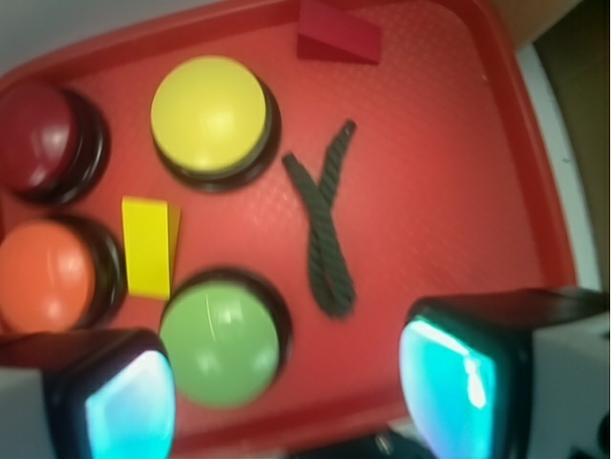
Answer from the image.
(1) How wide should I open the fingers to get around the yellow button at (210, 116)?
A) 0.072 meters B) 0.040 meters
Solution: A)
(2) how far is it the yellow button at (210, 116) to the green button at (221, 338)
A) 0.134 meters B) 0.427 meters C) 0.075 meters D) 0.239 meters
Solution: A)
